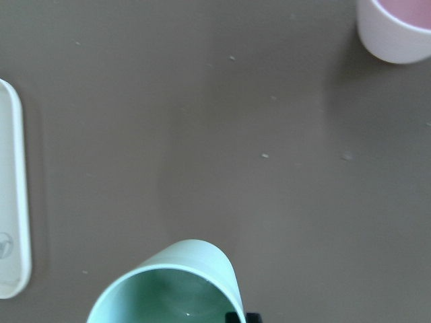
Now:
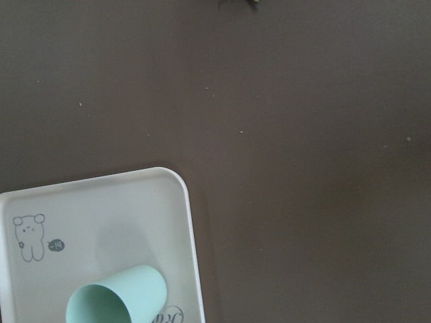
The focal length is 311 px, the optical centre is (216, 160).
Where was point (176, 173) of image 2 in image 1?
[9, 85]
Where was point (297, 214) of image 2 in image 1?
[122, 135]
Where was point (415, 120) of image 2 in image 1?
[241, 35]
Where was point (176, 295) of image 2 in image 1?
[3, 219]
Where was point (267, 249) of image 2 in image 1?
[90, 172]
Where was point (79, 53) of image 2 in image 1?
out of view
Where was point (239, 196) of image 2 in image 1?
[70, 113]
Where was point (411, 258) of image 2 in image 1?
[222, 185]
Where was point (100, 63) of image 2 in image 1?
out of view
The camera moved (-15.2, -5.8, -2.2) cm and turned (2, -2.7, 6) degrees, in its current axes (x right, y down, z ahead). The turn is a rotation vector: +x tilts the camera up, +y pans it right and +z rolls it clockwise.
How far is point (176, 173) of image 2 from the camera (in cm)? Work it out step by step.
In image 1: (9, 85)
Lens distortion: small
Corrected for the turn = (9, 85) rotated by (-2, 2.7, -6) degrees = (25, 119)
Parallax in x = 25 - 176 = -151 px
Pixels from centre = 25 - 216 = -191 px
Depth = (focal length * move right - pixels from centre * move ahead) / parallax = (311 * (-15.2) - (-191) * (-2.2)) / (-151) = (-4727.2 - 420.2) / (-151) = -5147.4 / (-151) = 34.1 cm
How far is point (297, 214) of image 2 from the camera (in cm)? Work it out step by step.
In image 1: (122, 135)
Lens distortion: small
Corrected for the turn = (122, 135) rotated by (-2, 2.7, -6) degrees = (136, 155)
Parallax in x = 136 - 297 = -161 px
Pixels from centre = 136 - 216 = -80 px
Depth = (focal length * move right - pixels from centre * move ahead) / parallax = (311 * (-15.2) - (-80) * (-2.2)) / (-161) = (-4727.2 - 176) / (-161) = -4903.2 / (-161) = 30.5 cm
